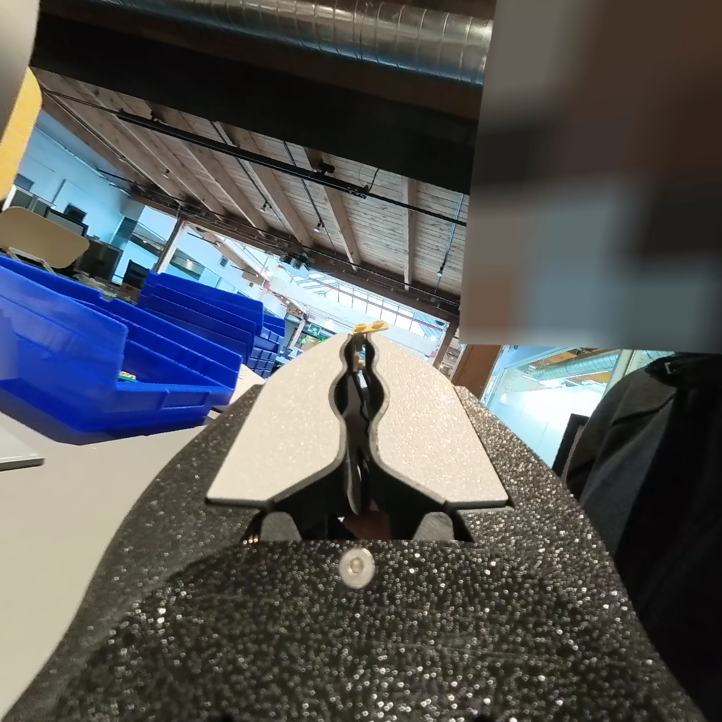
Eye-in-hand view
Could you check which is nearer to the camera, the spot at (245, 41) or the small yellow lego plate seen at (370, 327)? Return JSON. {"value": "small yellow lego plate seen at (370, 327)"}
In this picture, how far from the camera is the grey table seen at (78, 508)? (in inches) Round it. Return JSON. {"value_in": 7}
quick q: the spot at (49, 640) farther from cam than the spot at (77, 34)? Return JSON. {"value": false}
